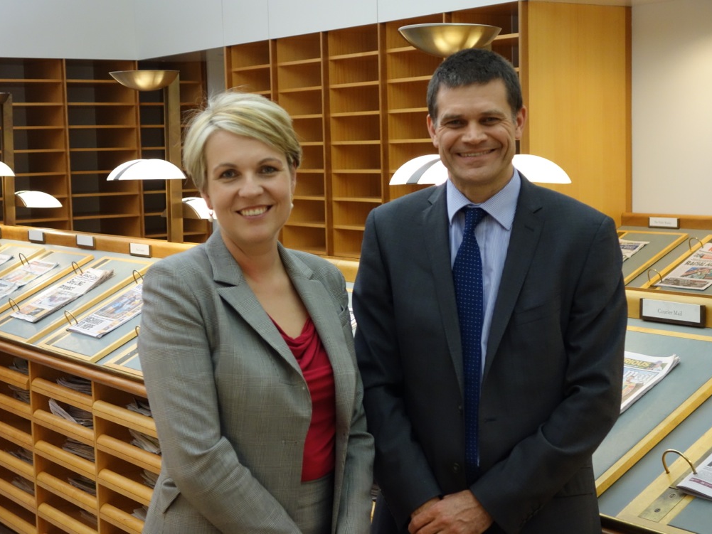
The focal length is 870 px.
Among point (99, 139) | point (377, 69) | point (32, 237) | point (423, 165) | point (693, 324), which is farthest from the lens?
point (99, 139)

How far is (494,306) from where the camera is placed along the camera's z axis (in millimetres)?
1591

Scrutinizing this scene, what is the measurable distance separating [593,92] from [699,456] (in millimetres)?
5478

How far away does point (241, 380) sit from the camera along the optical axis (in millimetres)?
1511

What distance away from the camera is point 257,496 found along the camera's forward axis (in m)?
1.52

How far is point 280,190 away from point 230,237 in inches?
5.2

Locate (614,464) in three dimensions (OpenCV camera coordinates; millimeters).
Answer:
(567, 435, 1909)

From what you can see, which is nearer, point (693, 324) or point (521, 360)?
point (521, 360)

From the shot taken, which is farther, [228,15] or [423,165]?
[228,15]

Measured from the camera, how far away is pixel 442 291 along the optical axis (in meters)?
1.62

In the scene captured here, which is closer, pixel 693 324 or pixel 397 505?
pixel 397 505

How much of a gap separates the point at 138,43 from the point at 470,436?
31.4 ft

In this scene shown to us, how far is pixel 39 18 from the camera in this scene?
9.69m

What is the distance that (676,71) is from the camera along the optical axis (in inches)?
266

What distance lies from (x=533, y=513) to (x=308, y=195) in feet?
24.4

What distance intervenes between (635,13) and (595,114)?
2.89 ft

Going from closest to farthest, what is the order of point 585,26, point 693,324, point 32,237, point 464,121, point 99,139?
point 464,121, point 693,324, point 32,237, point 585,26, point 99,139

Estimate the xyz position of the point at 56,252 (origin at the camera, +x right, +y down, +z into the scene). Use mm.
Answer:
(-1547, -77, 4480)

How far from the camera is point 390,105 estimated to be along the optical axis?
7.67 meters

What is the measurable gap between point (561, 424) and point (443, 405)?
220mm

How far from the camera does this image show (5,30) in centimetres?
945

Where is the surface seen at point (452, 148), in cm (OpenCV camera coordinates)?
(17, -21, 157)

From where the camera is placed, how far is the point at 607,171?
23.1 feet
